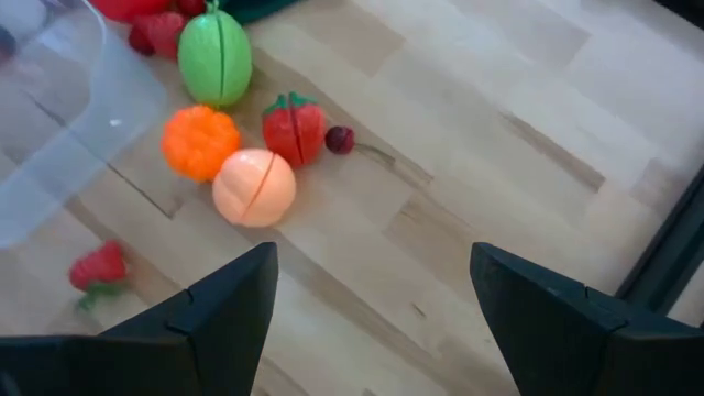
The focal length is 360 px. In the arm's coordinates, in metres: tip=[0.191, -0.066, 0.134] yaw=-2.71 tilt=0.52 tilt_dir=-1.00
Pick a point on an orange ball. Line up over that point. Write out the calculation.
Orange ball: pixel (200, 142)
Spot straight below the gripper: (383, 255)
Offset right in the picture ≈ -0.119 m
Offset up in the picture ≈ 0.074 m
Picture right, in the arm's axes = (cos(yaw), sin(yaw)) = (cos(-2.71), sin(-2.71)) = (-0.908, -0.418)
Picture up, in the arm's axes = (-sin(yaw), cos(yaw)) = (0.418, -0.908)
Move = offset right × picture right + offset up × picture up = -0.119 × (-0.908, -0.418) + 0.074 × (0.418, -0.908) = (0.139, -0.017) m
Goal = tip + move = (0.191, -0.066) + (0.139, -0.017) = (0.330, -0.083) m
Distance to move = √(0.139² + (-0.017)²) = 0.140 m
Lined up before moving (within 0.02 m)? 0.140 ≥ 0.02, so no
